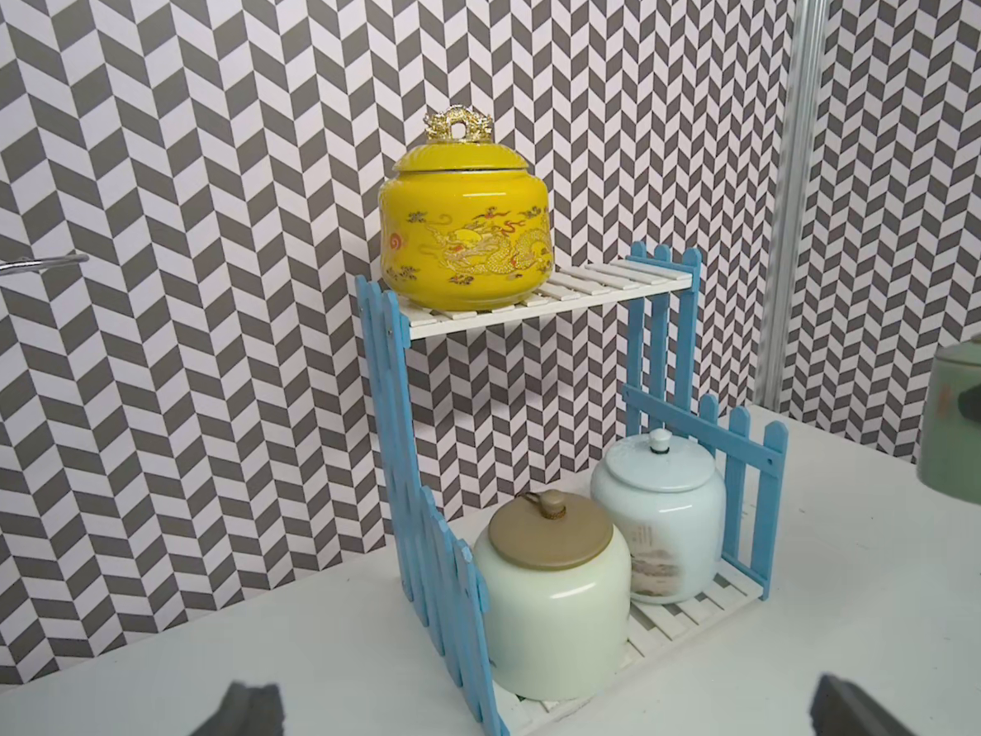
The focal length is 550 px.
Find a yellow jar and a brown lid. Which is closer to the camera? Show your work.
Yellow jar: pixel (463, 206), depth ~ 37.3 cm
Brown lid: pixel (551, 529), depth ~ 42.7 cm
Depths: 37.3 < 42.7
Closer to the camera: yellow jar
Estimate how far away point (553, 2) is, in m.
0.595
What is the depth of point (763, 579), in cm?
52.7
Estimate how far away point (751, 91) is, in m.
0.791
